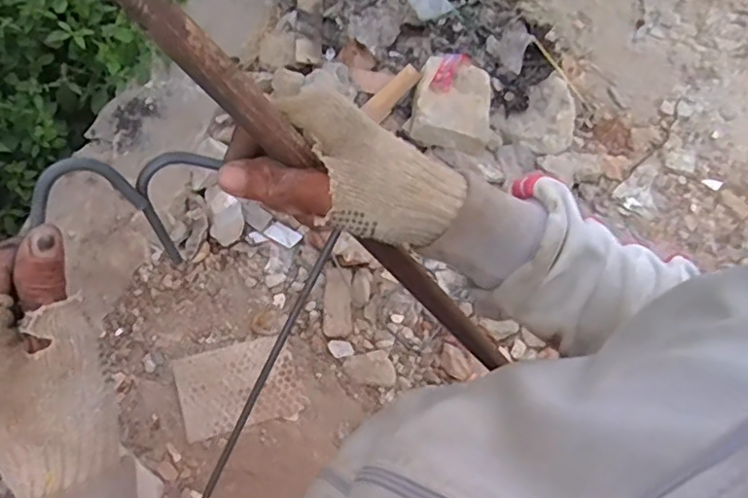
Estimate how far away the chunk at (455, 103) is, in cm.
165.1
